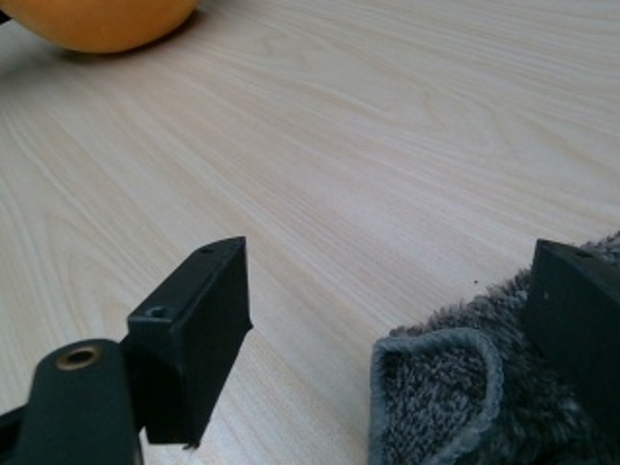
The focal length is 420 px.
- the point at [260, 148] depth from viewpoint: 9 inches
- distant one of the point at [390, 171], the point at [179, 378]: The point at [390, 171]
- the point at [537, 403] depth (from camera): 4 inches
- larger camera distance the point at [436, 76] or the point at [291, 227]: The point at [436, 76]
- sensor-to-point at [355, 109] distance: 9 inches
